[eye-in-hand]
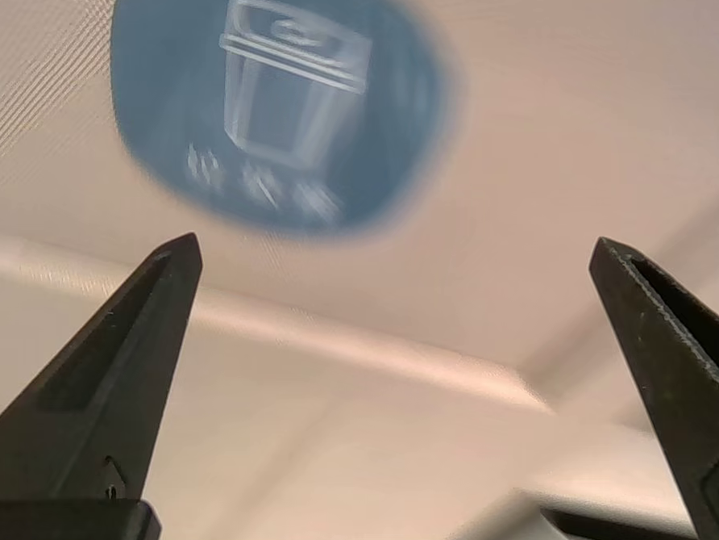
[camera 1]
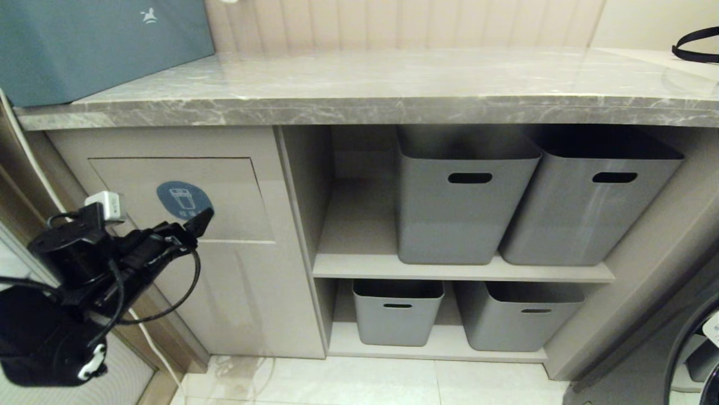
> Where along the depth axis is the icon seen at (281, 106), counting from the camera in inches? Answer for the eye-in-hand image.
Approx. 6.0 inches
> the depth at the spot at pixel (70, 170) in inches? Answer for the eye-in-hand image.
Approx. 6.8 inches
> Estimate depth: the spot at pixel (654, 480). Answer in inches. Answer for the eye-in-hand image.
Approx. 15.5 inches
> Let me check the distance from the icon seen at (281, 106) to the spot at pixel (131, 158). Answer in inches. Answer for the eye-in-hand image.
Approx. 2.1 inches
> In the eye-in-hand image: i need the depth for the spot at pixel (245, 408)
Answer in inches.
Approx. 10.1 inches
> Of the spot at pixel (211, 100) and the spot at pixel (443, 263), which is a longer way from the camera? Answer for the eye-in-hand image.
The spot at pixel (443, 263)
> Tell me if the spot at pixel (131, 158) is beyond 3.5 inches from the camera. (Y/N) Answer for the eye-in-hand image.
Y
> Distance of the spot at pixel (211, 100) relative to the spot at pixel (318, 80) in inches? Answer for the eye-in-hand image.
Approx. 1.3 inches
